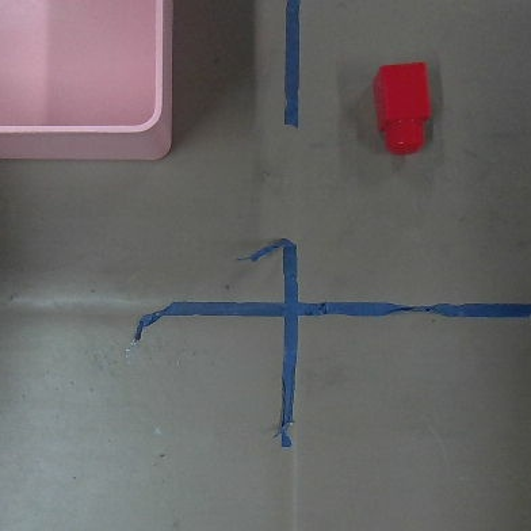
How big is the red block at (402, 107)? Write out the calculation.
Real size ≈ 6.0 cm
Opposite edges: (398, 64), (408, 153)
Size in pixels = √((408 - 398)² + (153 - 64)²) = 90 px
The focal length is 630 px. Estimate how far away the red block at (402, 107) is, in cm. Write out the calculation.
Distance from the camera = focal length × real size / size in pixels = 630 × 6.0 / 90 = 42.0 cm
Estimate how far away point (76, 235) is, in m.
0.467
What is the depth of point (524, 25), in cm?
45.7
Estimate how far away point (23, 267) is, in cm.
46.9
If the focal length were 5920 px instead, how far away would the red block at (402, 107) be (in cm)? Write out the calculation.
Distance from the camera = focal length × real size / size in pixels = 5920 × 6.0 / 90 = 394.7 cm
